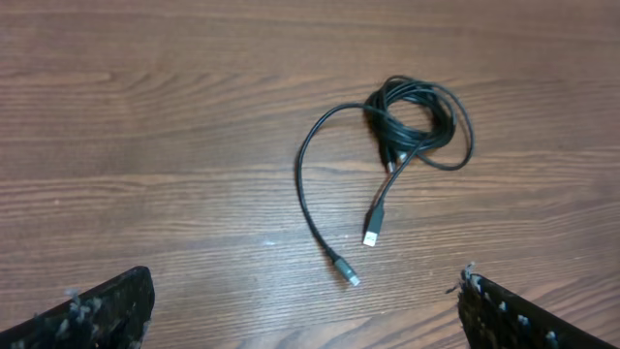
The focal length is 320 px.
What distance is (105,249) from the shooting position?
278 millimetres

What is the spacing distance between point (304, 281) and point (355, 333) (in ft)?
0.218

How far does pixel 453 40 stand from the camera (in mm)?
477

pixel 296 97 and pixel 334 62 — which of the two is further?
pixel 334 62

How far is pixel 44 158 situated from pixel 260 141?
0.675 ft

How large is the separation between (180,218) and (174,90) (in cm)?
14.8

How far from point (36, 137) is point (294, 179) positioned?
255 mm

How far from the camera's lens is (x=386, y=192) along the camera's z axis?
0.326 m

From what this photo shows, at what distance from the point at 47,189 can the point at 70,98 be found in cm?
10.0

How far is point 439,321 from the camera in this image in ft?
1.028

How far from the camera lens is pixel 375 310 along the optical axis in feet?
1.000

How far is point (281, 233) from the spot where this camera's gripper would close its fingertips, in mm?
223

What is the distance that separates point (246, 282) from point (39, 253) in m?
0.178

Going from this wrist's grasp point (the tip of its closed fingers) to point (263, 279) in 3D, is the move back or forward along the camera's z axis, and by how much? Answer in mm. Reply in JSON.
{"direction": "forward", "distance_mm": 200}

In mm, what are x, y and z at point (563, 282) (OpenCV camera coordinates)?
(290, 124, 358)

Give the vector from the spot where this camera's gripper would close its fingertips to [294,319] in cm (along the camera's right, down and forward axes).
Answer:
(-1.5, 9.9, 19.2)

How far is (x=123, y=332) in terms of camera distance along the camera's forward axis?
82 mm

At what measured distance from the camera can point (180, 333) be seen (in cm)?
26.6

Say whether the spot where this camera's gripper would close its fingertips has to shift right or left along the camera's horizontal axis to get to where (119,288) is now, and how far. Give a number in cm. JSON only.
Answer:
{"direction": "left", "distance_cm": 4.8}

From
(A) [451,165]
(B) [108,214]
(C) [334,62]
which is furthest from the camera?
(C) [334,62]

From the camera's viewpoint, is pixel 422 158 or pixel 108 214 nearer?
pixel 108 214

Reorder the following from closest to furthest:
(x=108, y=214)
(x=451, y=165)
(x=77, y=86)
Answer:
(x=108, y=214), (x=77, y=86), (x=451, y=165)

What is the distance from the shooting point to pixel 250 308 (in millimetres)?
284

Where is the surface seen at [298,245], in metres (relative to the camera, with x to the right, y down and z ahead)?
(-0.012, 0.071, 0.314)

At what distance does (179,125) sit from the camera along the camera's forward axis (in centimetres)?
33.6

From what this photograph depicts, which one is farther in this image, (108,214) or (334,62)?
(334,62)

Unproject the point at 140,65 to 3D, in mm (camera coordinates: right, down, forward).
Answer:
(-193, -124, 355)
